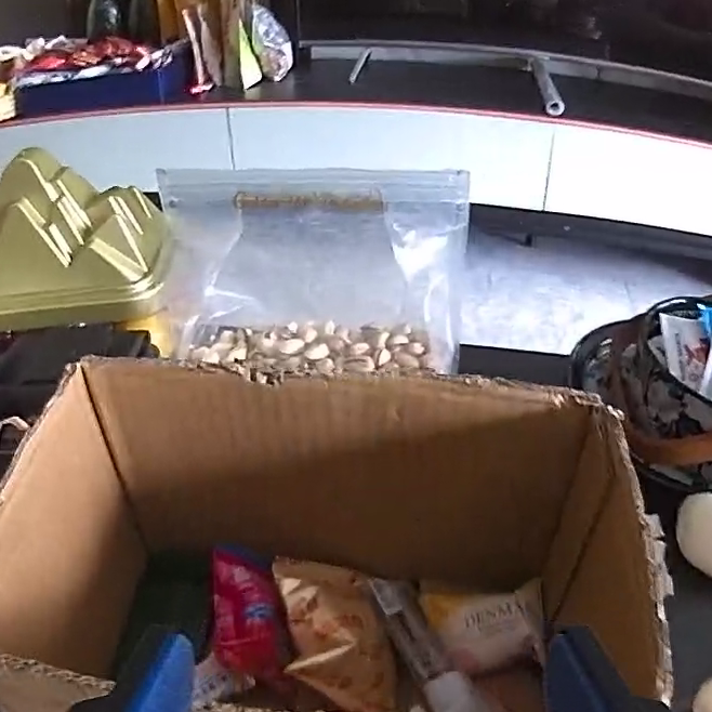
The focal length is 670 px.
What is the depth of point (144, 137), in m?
1.248
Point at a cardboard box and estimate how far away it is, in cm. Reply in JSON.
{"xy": [476, 484], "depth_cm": 30.2}
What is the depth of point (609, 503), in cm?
25.2
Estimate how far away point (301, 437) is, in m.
0.294
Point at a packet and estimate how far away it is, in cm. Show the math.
Location: (344, 659)
Edge pixels: (292, 642), (384, 629)
Apparent size = sqrt((384 - 292)**2 + (642 - 629)**2) = 93 px
True size ~ 4.6 cm
Depth = focal length * true size / apparent size = 670 * 4.6 / 93 = 33.1 cm
